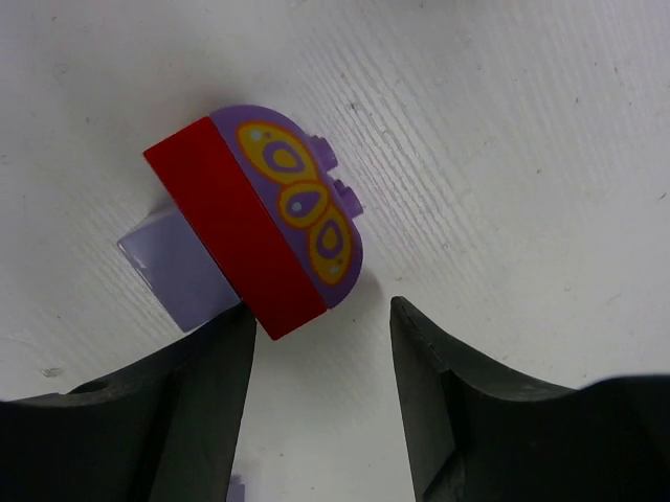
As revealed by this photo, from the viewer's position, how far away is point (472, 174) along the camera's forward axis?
0.15 m

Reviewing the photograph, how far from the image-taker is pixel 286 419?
6.71 inches

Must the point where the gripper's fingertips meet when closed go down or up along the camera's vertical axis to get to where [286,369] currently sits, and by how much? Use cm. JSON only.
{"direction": "down", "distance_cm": 2.6}

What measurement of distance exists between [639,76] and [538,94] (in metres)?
0.04

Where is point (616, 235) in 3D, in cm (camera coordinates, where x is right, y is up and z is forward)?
(11.7, 0.8, 17.1)

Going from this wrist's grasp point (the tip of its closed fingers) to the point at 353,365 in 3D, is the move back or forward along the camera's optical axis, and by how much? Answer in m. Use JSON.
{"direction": "forward", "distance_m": 0.019}

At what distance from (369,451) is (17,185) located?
167 mm

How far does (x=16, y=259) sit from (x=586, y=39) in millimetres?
208

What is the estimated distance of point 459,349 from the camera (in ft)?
0.31

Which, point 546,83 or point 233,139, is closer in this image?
point 233,139

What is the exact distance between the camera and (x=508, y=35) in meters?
0.14

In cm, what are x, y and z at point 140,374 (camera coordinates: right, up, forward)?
(-3.9, -2.4, 8.2)

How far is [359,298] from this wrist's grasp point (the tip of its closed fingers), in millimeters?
17

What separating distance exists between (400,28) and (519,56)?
0.144ft

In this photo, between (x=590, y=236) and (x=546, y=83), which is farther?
(x=590, y=236)

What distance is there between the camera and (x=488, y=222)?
0.16m

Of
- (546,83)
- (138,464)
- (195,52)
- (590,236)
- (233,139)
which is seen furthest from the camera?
(590,236)

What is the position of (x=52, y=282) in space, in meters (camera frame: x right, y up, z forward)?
(-0.095, -0.010, 0.137)

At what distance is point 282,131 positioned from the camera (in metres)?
0.11

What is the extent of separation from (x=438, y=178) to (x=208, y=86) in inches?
3.28

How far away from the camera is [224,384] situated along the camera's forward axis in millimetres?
108

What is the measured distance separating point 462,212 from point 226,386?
0.337ft

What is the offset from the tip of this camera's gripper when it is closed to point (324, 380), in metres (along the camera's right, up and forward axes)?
(0.000, -0.032, 0.019)

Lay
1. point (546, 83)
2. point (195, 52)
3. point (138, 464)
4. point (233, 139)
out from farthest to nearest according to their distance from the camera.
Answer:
point (546, 83) > point (195, 52) > point (233, 139) > point (138, 464)

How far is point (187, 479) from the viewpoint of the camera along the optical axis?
8.2 centimetres

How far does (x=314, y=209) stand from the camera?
0.361ft
